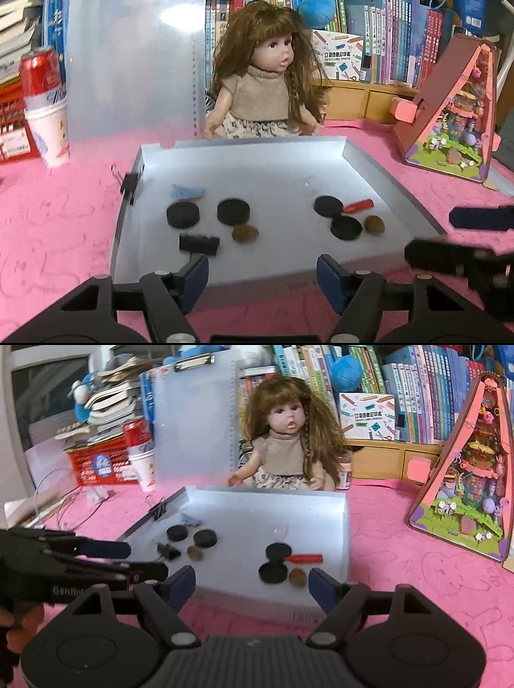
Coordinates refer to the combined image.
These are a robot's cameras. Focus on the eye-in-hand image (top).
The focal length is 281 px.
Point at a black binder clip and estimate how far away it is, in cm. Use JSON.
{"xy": [198, 243], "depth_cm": 23.5}
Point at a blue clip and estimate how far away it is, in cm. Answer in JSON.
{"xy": [187, 192], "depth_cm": 30.2}
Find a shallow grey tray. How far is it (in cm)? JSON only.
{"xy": [378, 177], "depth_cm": 34.8}
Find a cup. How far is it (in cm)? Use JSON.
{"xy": [48, 135], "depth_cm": 32.3}
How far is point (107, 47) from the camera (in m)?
0.334
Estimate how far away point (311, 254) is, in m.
0.256
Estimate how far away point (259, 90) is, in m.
0.407
